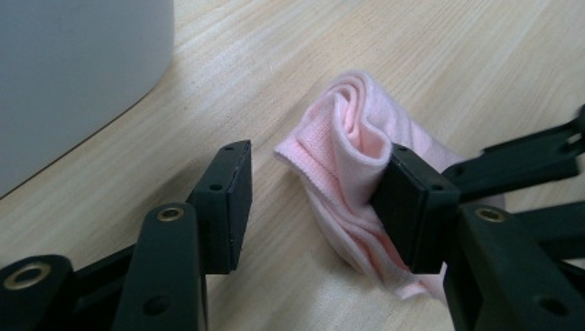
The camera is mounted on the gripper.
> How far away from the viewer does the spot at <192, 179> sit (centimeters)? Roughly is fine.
11 cm.
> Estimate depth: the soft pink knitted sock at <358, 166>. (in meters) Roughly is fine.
0.09 m.
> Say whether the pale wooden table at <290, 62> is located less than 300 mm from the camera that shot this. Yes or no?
Yes.
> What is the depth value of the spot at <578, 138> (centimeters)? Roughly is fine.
9 cm.
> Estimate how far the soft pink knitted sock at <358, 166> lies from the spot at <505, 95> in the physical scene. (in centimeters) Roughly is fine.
13 cm.
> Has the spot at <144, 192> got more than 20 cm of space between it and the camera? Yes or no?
No.
